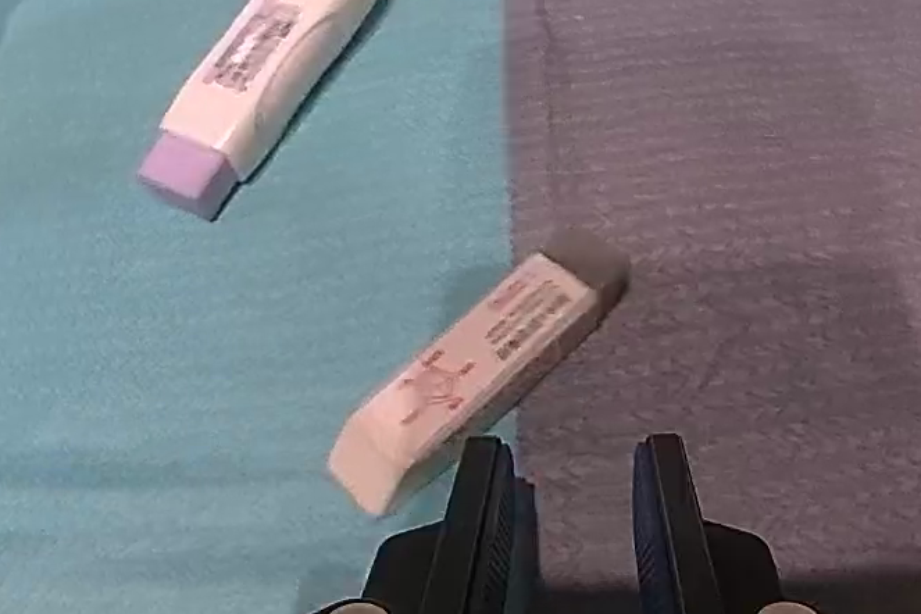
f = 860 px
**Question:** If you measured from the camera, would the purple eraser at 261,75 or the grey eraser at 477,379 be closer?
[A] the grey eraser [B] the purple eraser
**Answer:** A

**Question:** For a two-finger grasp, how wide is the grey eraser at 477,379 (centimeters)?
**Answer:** 1.8cm

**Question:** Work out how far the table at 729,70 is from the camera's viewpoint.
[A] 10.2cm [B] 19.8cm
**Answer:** B

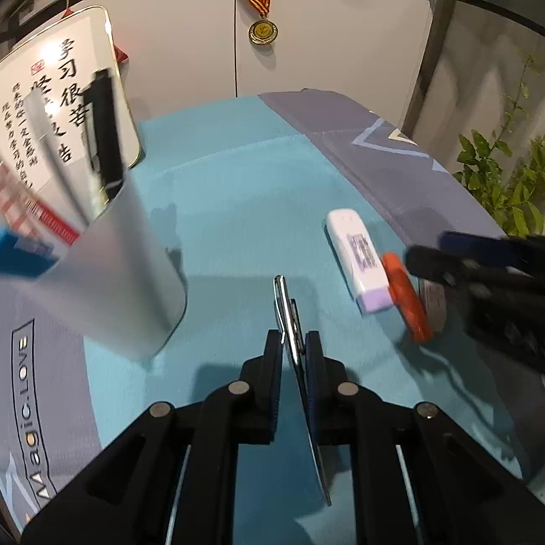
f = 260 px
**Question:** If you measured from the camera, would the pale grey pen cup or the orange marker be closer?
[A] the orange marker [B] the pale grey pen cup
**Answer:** B

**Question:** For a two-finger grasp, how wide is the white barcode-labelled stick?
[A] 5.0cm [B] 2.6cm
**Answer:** B

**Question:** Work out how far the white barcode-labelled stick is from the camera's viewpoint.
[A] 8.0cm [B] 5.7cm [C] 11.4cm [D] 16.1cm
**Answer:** D

